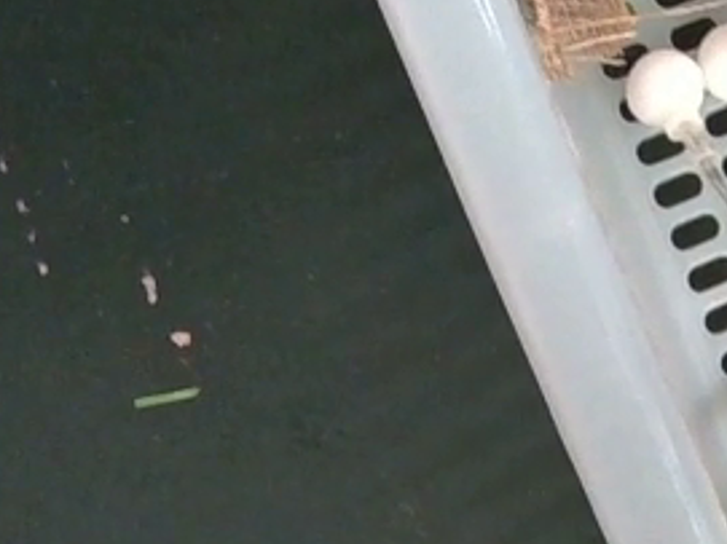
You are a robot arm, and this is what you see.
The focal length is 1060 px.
[INFO] viewer distance to the point at 336,194: 9 in
[INFO] the point at 607,483 depth: 5 in
[INFO] farther of the point at 529,79 and the point at 20,255: the point at 20,255
[INFO] range to the point at 4,403: 9 in
[INFO] distance from camera to the point at 637,143: 9 in
[INFO] the point at 497,317 camera distance: 9 in
